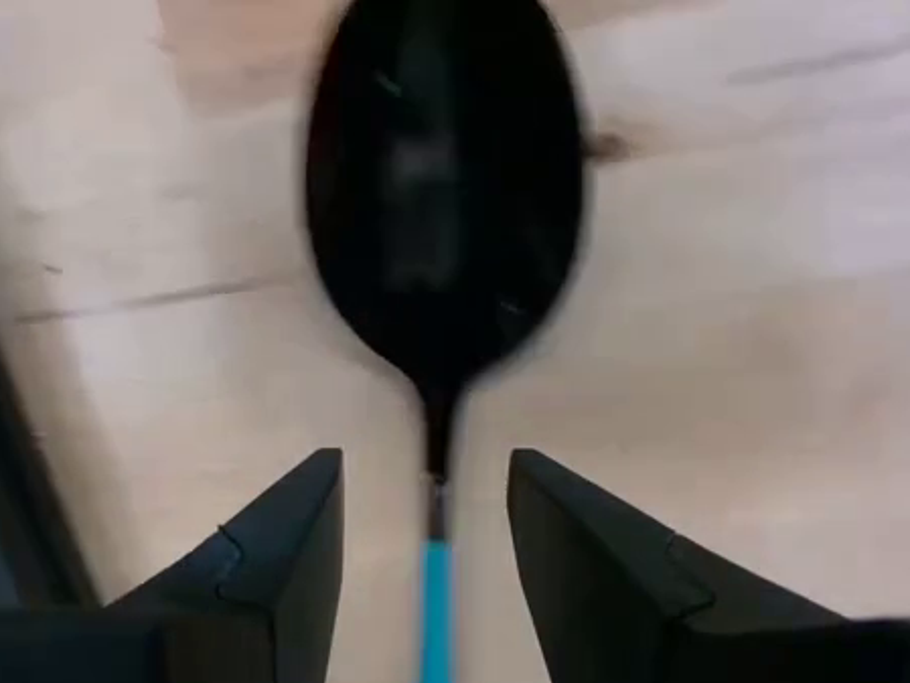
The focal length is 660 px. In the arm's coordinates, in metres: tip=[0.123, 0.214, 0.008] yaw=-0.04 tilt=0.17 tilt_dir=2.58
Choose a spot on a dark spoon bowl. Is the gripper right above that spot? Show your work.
Dark spoon bowl: at (436, 193)
Spot straight below the gripper: (440, 452)
Offset right in the image ≈ -0.001 m
Offset up in the image ≈ 0.047 m
Image right, in the arm's axes = (cos(yaw), sin(yaw)) = (cos(-0.04), sin(-0.04)) = (0.999, -0.040)
Image up, in the arm's axes = (-sin(yaw), cos(yaw)) = (0.040, 0.999)
Move = offset right × image right + offset up × image up = -0.001 × (0.999, -0.040) + 0.047 × (0.040, 0.999) = (0.001, 0.047) m
New position = tip + move = (0.123, 0.214) + (0.001, 0.047) = (0.124, 0.261) m
Distance to move = √(0.001² + 0.047²) = 0.047 m
Lined up (within 0.02 m)? 0.047 ≥ 0.02, so no
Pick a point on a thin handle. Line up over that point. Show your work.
Thin handle: at (434, 606)
Spot straight below the gripper: (440, 452)
Offset right in the image ≈ -0.001 m
Offset up in the image ≈ -0.036 m
Image right, in the arm's axes = (cos(yaw), sin(yaw)) = (cos(-0.04), sin(-0.04)) = (0.999, -0.040)
Image up, in the arm's axes = (-sin(yaw), cos(yaw)) = (0.040, 0.999)
Move = offset right × image right + offset up × image up = -0.001 × (0.999, -0.040) + (-0.036) × (0.040, 0.999) = (-0.002, -0.036) m
New position = tip + move = (0.123, 0.214) + (-0.002, -0.036) = (0.121, 0.178) m
Distance to move = √((-0.002)² + (-0.036)²) = 0.036 m
Lined up already (within 0.02 m)? 0.036 ≥ 0.02, so no
